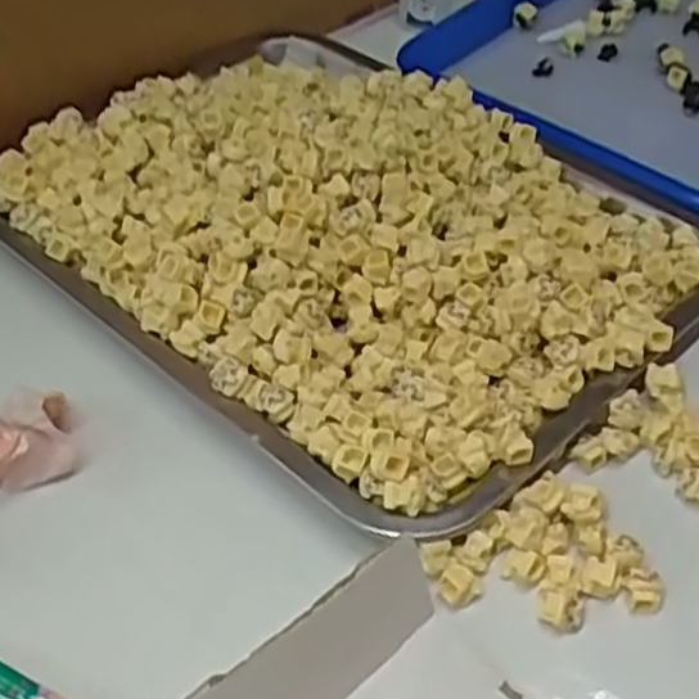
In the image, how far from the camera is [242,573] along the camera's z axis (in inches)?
14.92

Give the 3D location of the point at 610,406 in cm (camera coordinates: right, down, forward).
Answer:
(11.4, 2.5, 41.8)

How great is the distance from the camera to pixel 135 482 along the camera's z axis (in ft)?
1.345

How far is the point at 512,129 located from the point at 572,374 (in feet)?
0.626

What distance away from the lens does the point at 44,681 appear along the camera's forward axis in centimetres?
35.1

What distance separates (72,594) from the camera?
377 mm

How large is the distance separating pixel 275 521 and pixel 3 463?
0.113 m

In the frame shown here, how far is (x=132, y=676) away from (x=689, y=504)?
0.763 ft

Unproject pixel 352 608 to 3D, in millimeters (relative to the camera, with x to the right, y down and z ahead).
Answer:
(1, 88, 327)

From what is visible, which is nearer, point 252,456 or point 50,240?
point 252,456

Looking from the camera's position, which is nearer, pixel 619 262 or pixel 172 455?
pixel 172 455

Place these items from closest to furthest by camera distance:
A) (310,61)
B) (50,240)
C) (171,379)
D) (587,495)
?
(587,495) → (171,379) → (50,240) → (310,61)

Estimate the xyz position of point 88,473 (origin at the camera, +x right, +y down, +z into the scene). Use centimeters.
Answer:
(-11.3, 5.4, 42.0)

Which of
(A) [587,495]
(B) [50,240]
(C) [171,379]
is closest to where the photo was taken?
(A) [587,495]

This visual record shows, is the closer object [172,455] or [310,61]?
[172,455]

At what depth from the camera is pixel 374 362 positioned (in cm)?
44.4

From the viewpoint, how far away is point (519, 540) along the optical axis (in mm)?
371

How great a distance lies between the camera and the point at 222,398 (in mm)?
420

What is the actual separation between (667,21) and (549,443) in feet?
1.375

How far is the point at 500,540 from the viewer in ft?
1.246

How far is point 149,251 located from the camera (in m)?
0.469

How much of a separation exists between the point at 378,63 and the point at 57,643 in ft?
1.365

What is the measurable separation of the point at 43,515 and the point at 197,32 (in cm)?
52.2
